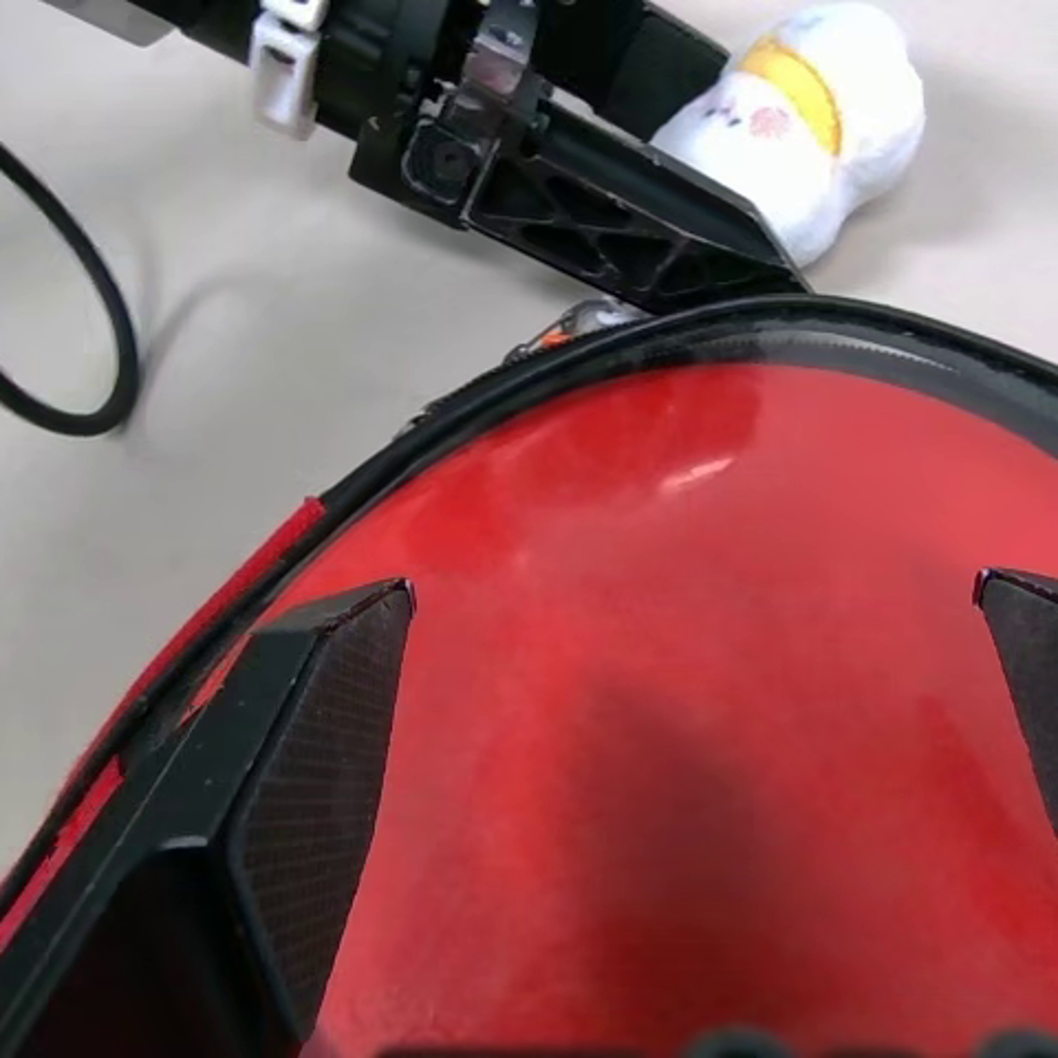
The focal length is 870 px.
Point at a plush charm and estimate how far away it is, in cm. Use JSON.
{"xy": [812, 120], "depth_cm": 18.8}
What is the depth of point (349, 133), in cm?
17.2
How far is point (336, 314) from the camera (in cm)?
20.9
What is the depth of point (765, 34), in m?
0.20
